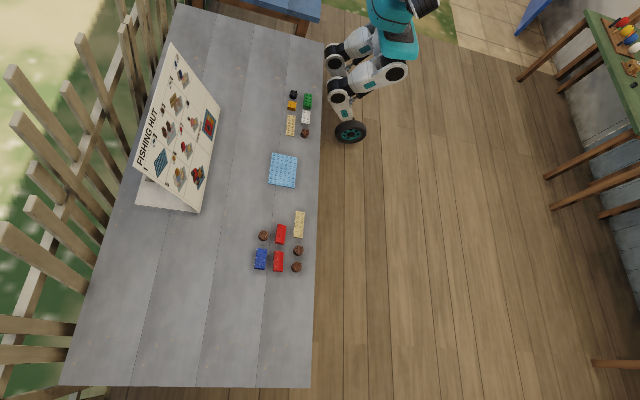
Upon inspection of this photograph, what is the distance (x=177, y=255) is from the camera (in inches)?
40.18

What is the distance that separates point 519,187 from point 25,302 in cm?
293.5

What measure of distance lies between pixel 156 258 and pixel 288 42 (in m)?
1.06

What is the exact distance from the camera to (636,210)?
262.2 centimetres

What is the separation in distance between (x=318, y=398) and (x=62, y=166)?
4.861ft

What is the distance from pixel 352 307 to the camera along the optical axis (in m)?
1.88

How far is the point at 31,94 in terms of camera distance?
2.206 ft

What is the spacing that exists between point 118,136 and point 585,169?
3.54 metres

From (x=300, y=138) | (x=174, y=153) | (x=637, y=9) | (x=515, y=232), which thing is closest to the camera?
(x=174, y=153)

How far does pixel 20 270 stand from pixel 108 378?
103.5 cm

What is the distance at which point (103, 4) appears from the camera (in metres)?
2.19

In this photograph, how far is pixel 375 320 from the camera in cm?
188.9

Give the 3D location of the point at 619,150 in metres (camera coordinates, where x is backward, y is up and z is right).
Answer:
(-2.804, 0.410, 2.479)

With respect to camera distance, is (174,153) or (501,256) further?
(501,256)

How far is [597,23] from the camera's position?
255.1 cm

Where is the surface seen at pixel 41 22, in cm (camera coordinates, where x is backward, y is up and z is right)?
(-200.7, 105.2, -165.0)

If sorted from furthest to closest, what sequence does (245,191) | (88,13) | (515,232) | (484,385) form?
(515,232) > (88,13) > (484,385) > (245,191)

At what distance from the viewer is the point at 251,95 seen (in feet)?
4.37

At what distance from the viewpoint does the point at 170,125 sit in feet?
3.18

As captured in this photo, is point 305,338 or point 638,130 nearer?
point 305,338

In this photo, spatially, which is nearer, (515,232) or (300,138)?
(300,138)

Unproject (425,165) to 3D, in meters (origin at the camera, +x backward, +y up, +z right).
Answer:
(-2.452, 0.250, 0.763)

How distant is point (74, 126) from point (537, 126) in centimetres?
349.0
